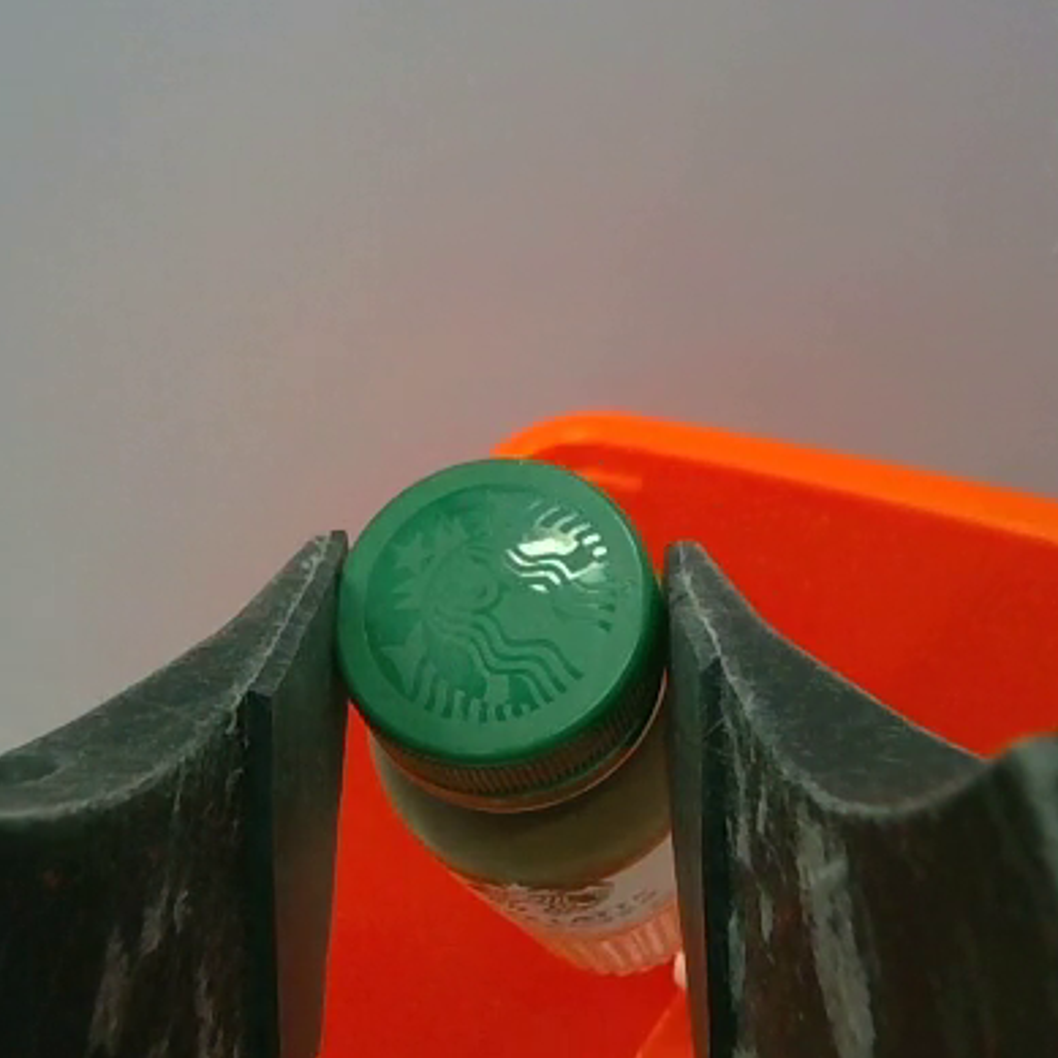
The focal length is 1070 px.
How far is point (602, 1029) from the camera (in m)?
0.49
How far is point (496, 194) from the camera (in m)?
0.47
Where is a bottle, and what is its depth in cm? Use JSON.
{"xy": [496, 605], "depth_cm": 12.6}
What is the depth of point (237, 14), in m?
0.41
